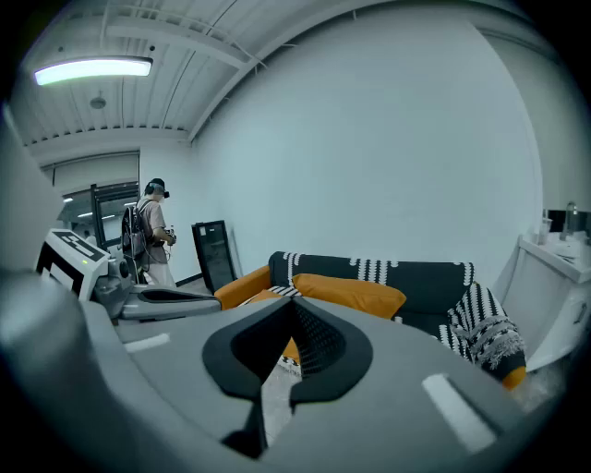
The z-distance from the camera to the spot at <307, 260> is 1.137 metres.
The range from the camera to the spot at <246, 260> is 1.822 metres.
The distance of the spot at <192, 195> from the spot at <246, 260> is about 1.794 metres.
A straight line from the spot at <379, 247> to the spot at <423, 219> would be 0.320 metres long.
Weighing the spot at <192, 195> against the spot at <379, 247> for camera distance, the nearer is the spot at <379, 247>.
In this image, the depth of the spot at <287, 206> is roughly 1.226 metres.
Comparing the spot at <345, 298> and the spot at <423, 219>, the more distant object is the spot at <423, 219>.
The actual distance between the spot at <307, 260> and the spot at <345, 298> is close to 0.592 metres.
